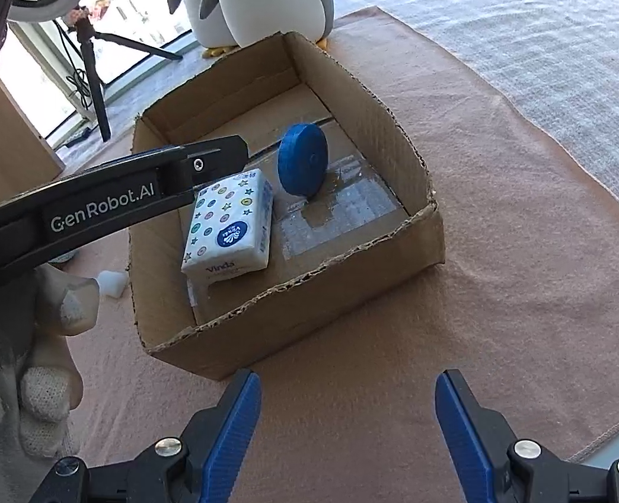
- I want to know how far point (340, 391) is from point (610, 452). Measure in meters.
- My estimate is 0.153 meters.
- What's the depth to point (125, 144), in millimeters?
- Roughly 432 millimeters from the viewpoint.
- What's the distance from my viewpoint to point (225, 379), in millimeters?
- About 211 millimeters.
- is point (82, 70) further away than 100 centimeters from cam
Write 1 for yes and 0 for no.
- 0
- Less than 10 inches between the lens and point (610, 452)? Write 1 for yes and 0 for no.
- 1
